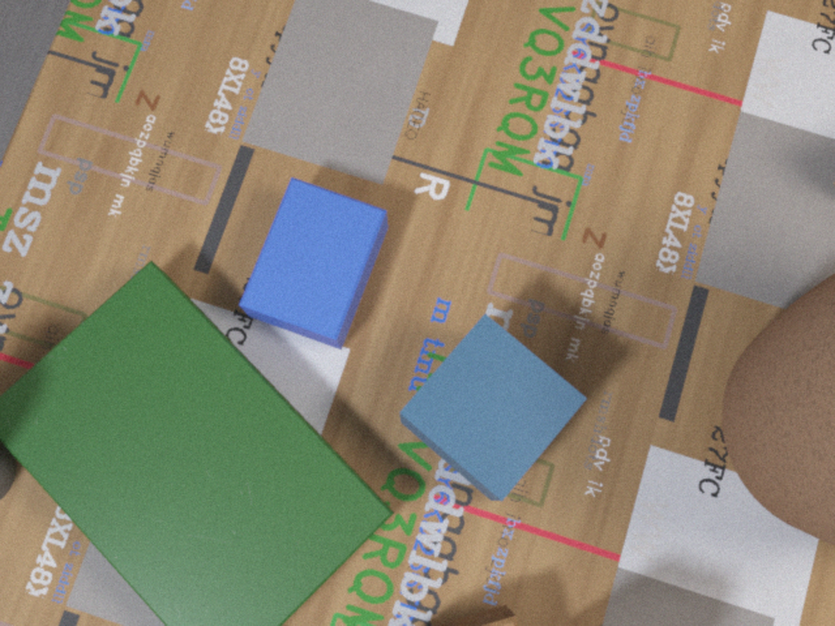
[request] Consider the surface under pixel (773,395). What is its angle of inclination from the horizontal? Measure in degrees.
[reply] 87
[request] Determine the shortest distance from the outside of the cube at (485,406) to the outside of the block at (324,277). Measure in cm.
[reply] 3.4
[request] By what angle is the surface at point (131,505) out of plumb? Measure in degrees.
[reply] 90
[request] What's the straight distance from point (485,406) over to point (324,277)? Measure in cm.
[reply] 7.3
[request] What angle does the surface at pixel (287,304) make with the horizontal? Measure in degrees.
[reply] 0
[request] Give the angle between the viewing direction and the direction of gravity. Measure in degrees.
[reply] 11
